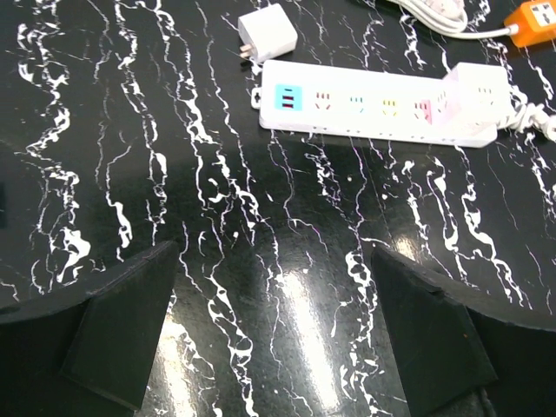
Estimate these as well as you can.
> How far from the camera would you say the point at (166, 373) is?
0.352 m.
> Would the point at (531, 321) be more than 0.2 m from the camera in this shot?
No.
> How much more distant from the viewpoint is the point at (193, 212) than the point at (506, 394)?
0.322 m.
> Estimate the distance from the camera to the point at (512, 354).
0.064 m.
> How far does the camera sit from the point at (396, 110)?
0.414 m.
> Based on this photo, what's the distance between the point at (193, 212) and the point at (506, 394)?
0.355 m.
> How far do you reckon the point at (396, 110) is from the point at (166, 373)?
0.399 m.
> what is distance of the point at (13, 124) to the camera
0.384 m.
